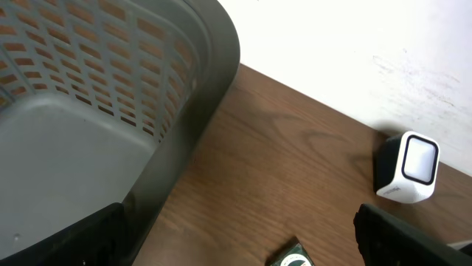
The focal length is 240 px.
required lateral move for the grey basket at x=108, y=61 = left
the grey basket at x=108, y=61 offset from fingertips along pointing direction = 19.1 cm
